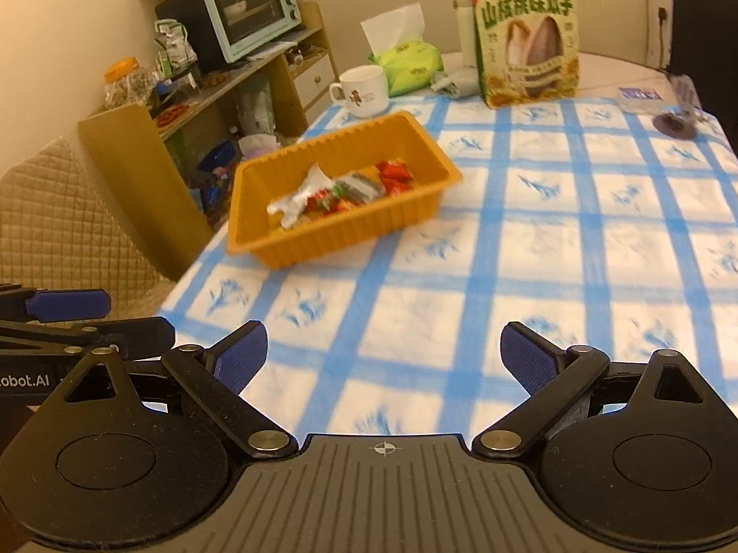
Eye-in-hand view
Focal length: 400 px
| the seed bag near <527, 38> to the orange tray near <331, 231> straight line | 0.467 metres |
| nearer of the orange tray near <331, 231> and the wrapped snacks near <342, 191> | The orange tray |
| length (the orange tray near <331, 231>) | 0.277 metres |
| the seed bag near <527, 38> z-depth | 0.582 metres |
